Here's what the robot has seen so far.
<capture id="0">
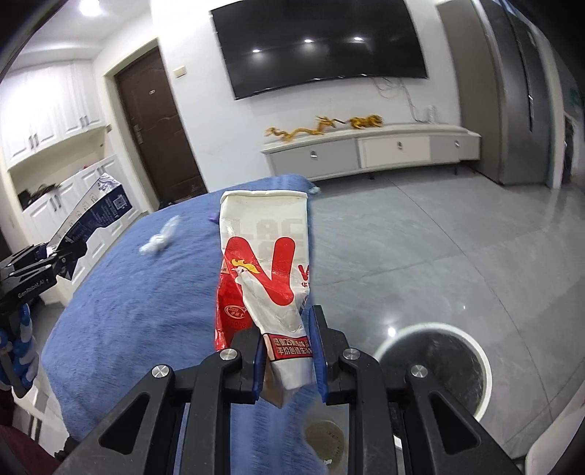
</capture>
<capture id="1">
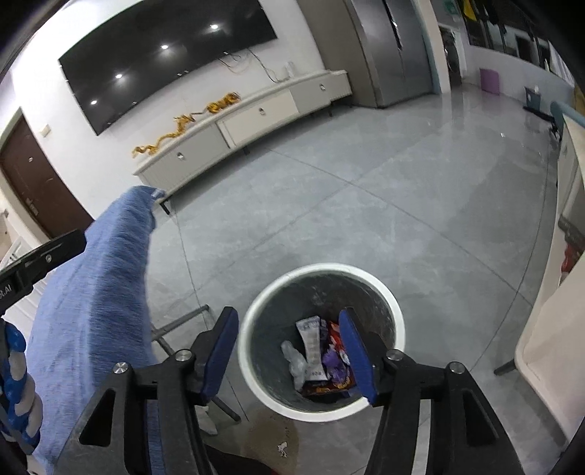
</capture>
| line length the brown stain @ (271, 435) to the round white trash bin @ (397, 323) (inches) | 15 |
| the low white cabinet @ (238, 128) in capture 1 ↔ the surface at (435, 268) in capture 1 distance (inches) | 56 |
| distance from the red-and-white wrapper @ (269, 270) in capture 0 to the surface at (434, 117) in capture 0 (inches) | 85 |
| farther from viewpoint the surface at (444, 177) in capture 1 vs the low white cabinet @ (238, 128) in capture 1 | low white cabinet @ (238, 128) in capture 1 |
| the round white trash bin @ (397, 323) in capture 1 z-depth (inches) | 11 |
